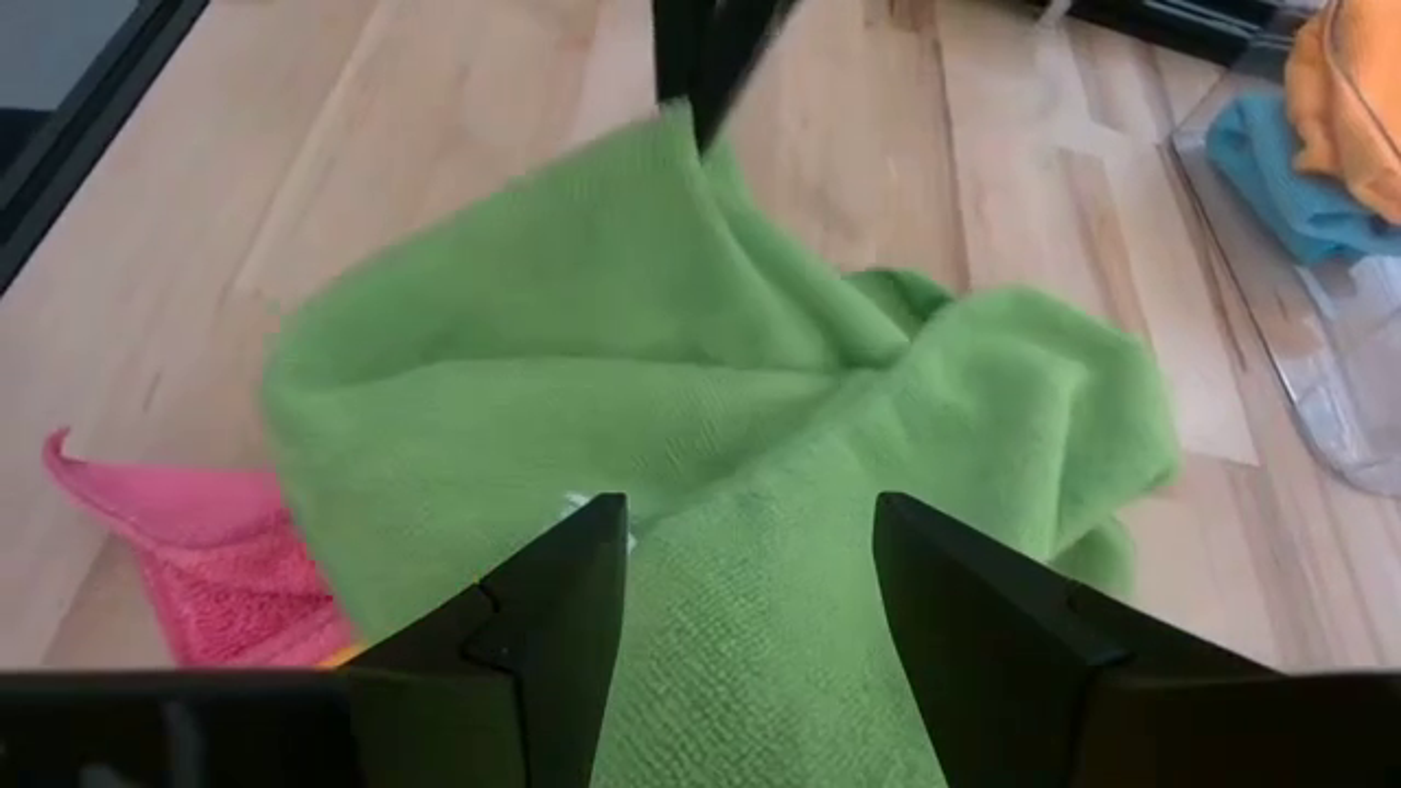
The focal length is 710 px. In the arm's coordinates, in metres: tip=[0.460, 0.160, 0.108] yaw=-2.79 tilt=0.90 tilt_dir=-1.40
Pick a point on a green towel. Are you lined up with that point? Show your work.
Green towel: at (596, 342)
Where the gripper would land if lowered vertically: (700, 589)
Offset right in the picture ≈ -0.024 m
Offset up in the picture ≈ 0.070 m
Picture right, in the arm's axes = (cos(yaw), sin(yaw)) = (cos(-2.79), sin(-2.79)) = (-0.939, -0.344)
Picture up, in the arm's axes = (-sin(yaw), cos(yaw)) = (0.344, -0.939)
Move = offset right * picture right + offset up * picture up = -0.024 * (-0.939, -0.344) + 0.070 * (0.344, -0.939) = (0.047, -0.057) m
Goal = tip + move = (0.460, 0.160) + (0.047, -0.057) = (0.507, 0.103) m
Length of the move = sqrt(0.047^2 + (-0.057)^2) = 0.074 m
Lined up (within 0.02 m)? 0.074 >= 0.02, so no
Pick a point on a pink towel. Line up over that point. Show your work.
Pink towel: at (235, 587)
Where the gripper would land if lowered vertically: (700, 589)
Offset right in the picture ≈ -0.108 m
Offset up in the picture ≈ 0.009 m
Picture right, in the arm's axes = (cos(yaw), sin(yaw)) = (cos(-2.79), sin(-2.79)) = (-0.939, -0.344)
Picture up, in the arm's axes = (-sin(yaw), cos(yaw)) = (0.344, -0.939)
Move = offset right * picture right + offset up * picture up = -0.108 * (-0.939, -0.344) + 0.009 * (0.344, -0.939) = (0.105, 0.029) m
Goal = tip + move = (0.460, 0.160) + (0.105, 0.029) = (0.565, 0.189) m
Length of the move = sqrt(0.105^2 + 0.029^2) = 0.109 m
Already lined up (within 0.02 m)? 0.109 >= 0.02, so no
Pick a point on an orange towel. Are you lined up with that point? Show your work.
Orange towel: at (1345, 58)
Where the gripper would land if lowered vertically: (700, 589)
Offset right in the picture ≈ 0.316 m
Offset up in the picture ≈ 0.273 m
Picture right, in the arm's axes = (cos(yaw), sin(yaw)) = (cos(-2.79), sin(-2.79)) = (-0.939, -0.344)
Picture up, in the arm's axes = (-sin(yaw), cos(yaw)) = (0.344, -0.939)
Move = offset right * picture right + offset up * picture up = 0.316 * (-0.939, -0.344) + 0.273 * (0.344, -0.939) = (-0.203, -0.365) m
Goal = tip + move = (0.460, 0.160) + (-0.203, -0.365) = (0.257, -0.205) m
Length of the move = sqrt((-0.203)^2 + (-0.365)^2) = 0.418 m
Lined up (within 0.02 m)? 0.418 >= 0.02, so no
